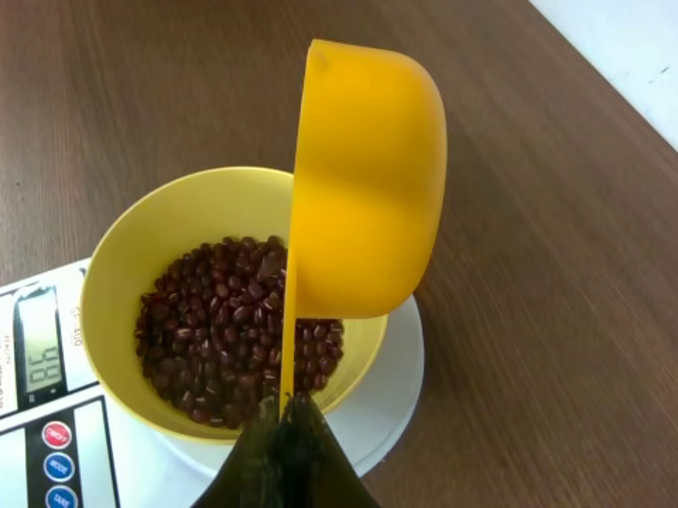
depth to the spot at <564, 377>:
26.5 centimetres
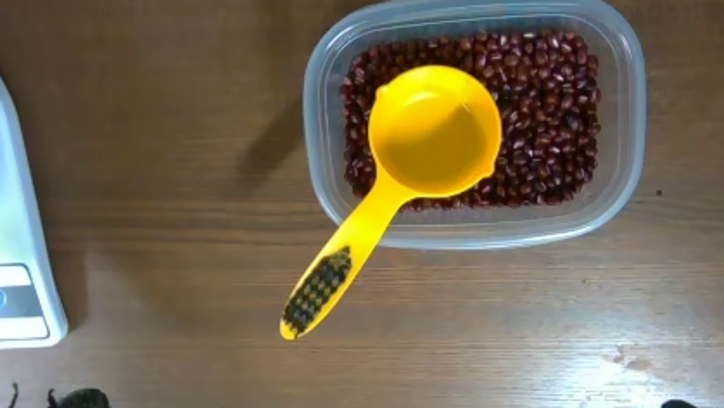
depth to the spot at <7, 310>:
37.6 centimetres
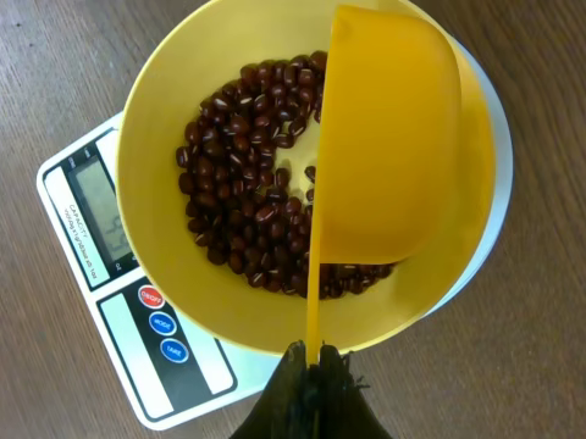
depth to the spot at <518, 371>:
18.6 centimetres
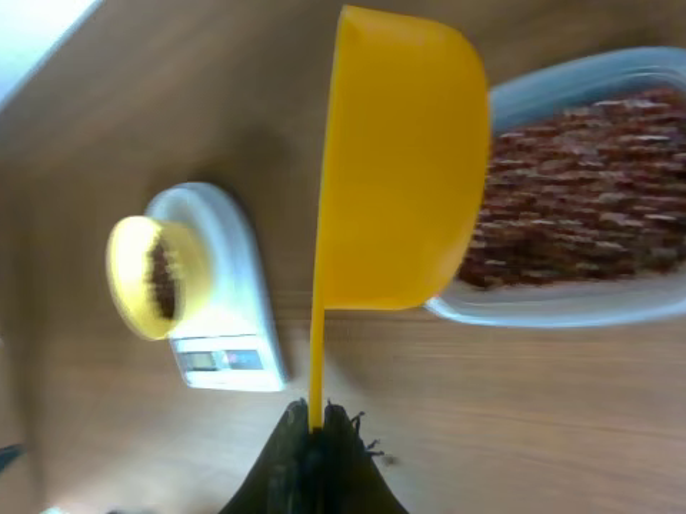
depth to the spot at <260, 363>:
44.8 centimetres
